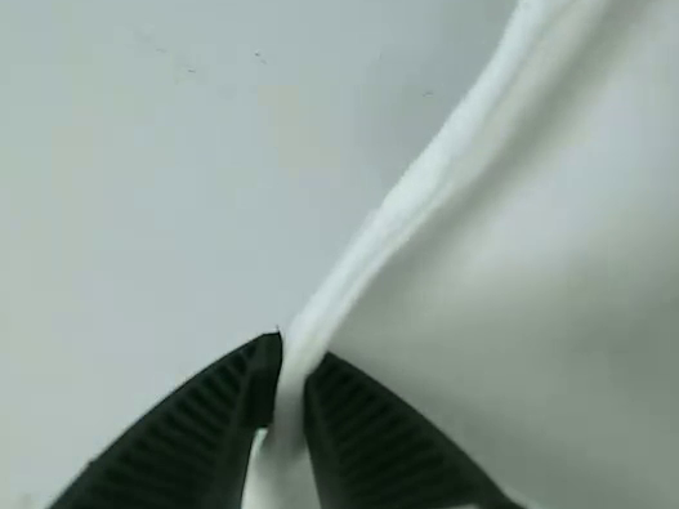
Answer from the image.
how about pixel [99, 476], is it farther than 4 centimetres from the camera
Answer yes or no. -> yes
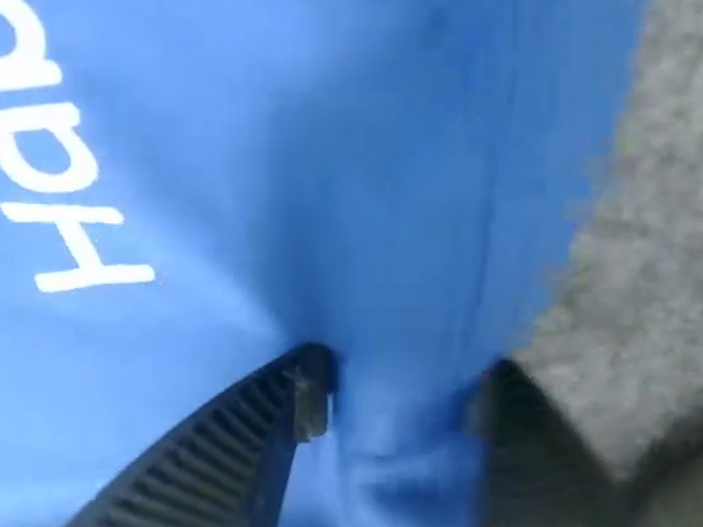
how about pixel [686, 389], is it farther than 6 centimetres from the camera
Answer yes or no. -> yes
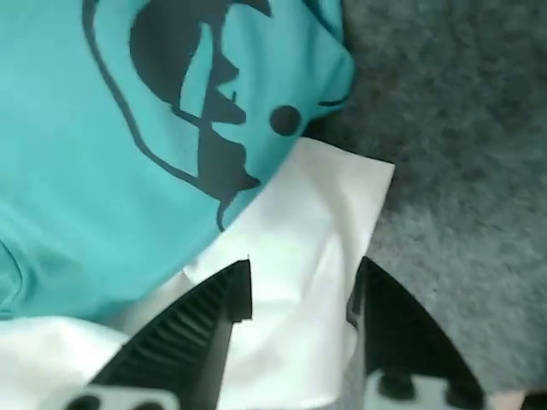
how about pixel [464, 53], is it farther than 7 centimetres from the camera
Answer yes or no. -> yes
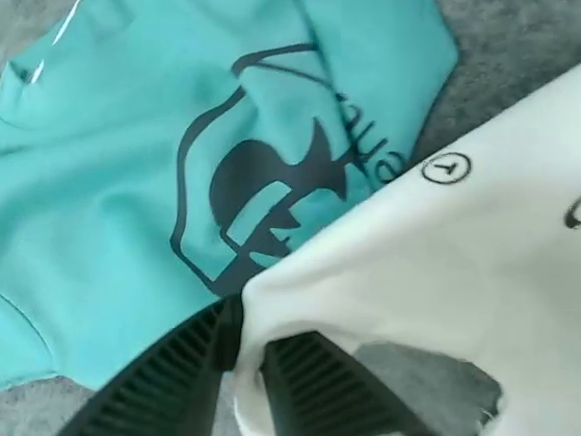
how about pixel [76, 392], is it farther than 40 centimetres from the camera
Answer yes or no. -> no
